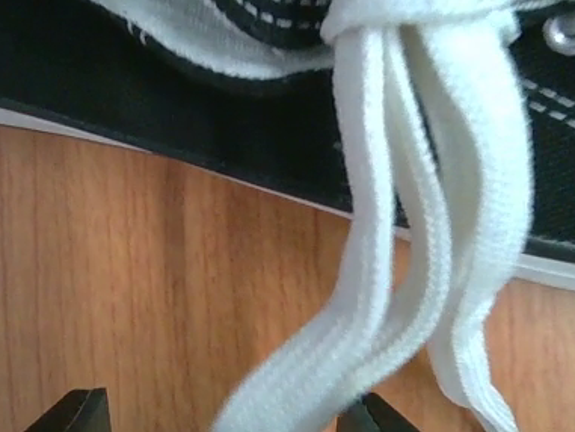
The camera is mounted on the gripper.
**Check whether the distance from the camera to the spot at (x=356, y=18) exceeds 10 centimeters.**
no

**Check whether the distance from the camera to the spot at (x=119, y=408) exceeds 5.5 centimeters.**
yes

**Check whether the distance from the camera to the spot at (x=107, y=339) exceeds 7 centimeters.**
yes

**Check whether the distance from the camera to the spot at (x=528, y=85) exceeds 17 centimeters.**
no

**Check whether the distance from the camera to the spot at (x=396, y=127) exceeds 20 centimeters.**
no

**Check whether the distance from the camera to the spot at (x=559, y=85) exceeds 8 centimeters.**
yes

